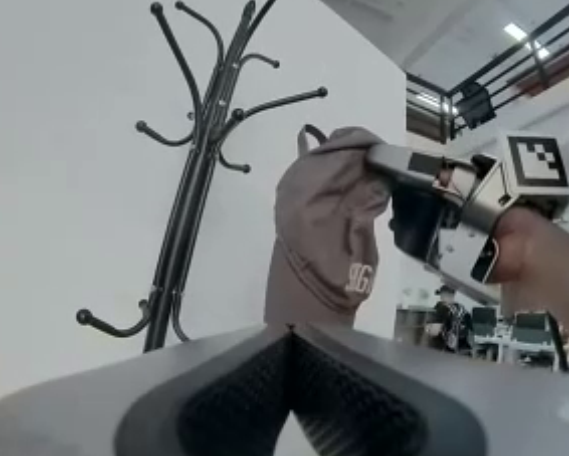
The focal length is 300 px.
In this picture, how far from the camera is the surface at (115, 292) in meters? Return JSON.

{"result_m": 0.733}

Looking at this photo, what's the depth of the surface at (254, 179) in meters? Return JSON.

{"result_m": 0.860}

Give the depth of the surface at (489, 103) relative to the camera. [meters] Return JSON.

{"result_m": 2.965}

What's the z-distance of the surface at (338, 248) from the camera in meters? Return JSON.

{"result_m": 0.297}

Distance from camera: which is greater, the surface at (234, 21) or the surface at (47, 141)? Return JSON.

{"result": "surface at (234, 21)"}

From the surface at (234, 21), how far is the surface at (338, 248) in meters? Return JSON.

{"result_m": 1.000}

